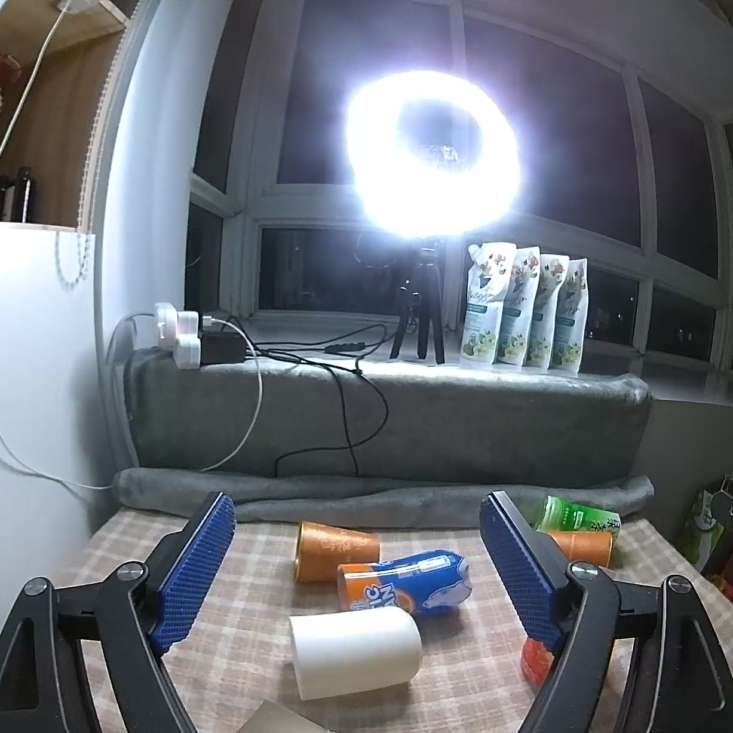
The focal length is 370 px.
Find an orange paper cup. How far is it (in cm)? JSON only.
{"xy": [322, 548], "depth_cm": 33.6}
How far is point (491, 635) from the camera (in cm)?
28.6
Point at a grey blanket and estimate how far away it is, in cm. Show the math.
Pixel: (352, 502)
Endpoints: (382, 528), (383, 478)
Span in the image = sqrt((383 - 382)^2 + (528 - 478)^2) = 50 px
Real span ≈ 6.7 cm
Depth = focal length * real span / span in the image = 370 * 6.7 / 50 = 49.6 cm
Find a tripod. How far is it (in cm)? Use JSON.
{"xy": [422, 287], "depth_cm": 50.6}
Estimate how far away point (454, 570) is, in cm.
30.7
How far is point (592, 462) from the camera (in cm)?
49.4
